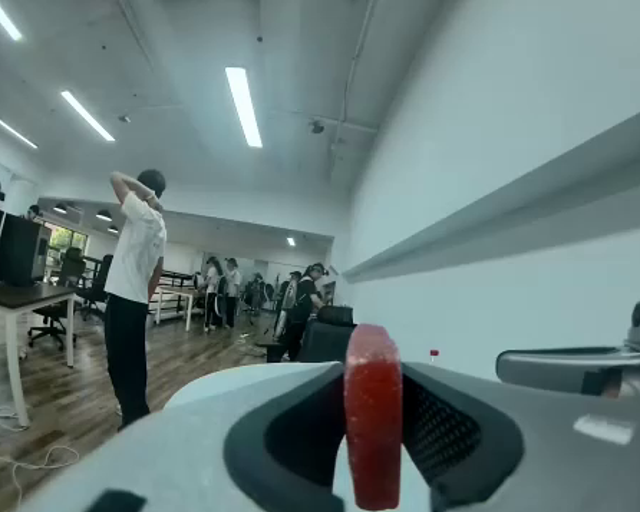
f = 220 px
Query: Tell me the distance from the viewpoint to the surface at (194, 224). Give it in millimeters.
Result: Approximately 5079 mm.
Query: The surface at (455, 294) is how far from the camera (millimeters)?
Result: Looks like 827 mm.
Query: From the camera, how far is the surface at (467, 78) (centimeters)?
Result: Approximately 64.9 cm.
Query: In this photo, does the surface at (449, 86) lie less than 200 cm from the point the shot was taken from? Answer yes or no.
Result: yes
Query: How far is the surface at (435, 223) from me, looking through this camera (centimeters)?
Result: The surface at (435, 223) sits about 82.8 cm away.
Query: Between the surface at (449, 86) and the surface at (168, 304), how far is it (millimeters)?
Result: Estimated: 5785 mm.
